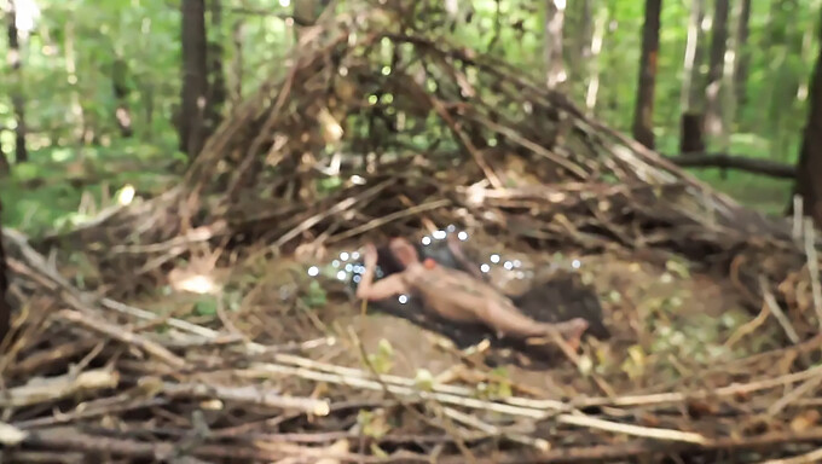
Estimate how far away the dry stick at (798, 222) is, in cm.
314.1
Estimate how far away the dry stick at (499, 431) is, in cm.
191.5
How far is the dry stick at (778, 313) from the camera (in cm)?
262.9
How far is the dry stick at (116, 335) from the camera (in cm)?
221.3
